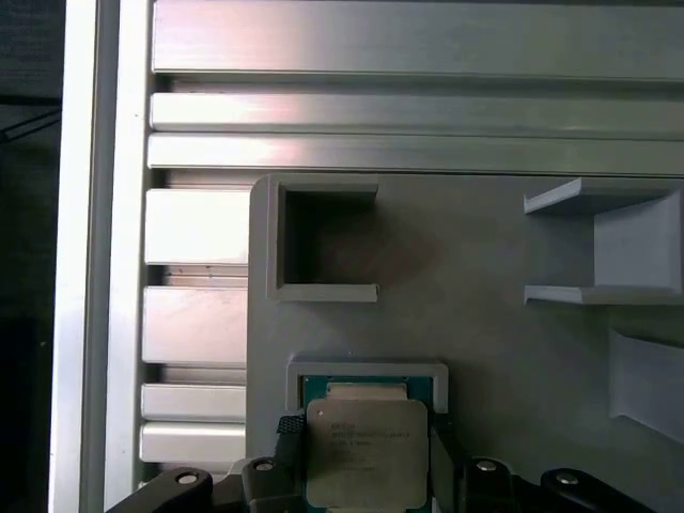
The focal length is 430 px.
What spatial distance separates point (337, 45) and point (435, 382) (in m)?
0.139

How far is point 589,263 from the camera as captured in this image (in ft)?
0.540

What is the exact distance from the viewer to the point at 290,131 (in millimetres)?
175

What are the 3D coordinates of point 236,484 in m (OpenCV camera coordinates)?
(-0.026, 0.057, 0.107)

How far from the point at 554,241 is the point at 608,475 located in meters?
0.093

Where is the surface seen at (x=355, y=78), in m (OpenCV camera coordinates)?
(0.006, -0.075, 0.174)

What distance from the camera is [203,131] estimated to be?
177 mm

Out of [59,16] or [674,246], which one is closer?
[674,246]

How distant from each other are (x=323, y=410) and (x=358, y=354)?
0.027m

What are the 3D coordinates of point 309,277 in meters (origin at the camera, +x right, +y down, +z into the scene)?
(-0.012, 0.006, 0.164)

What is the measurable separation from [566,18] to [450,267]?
11.5cm

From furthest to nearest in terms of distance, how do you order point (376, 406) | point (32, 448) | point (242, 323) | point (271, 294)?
point (32, 448) > point (242, 323) > point (376, 406) > point (271, 294)

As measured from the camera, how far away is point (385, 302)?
16.4 cm

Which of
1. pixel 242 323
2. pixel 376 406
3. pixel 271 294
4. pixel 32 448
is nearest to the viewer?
pixel 271 294

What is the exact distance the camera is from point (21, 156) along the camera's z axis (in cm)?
105.6

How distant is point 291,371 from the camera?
152mm

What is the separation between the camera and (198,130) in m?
0.177

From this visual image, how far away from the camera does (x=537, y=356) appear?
163 millimetres

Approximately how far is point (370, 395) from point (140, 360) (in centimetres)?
9.6

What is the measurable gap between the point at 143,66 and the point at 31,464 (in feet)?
4.015

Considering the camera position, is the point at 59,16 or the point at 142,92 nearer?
the point at 142,92

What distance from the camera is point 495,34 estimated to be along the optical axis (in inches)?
6.83
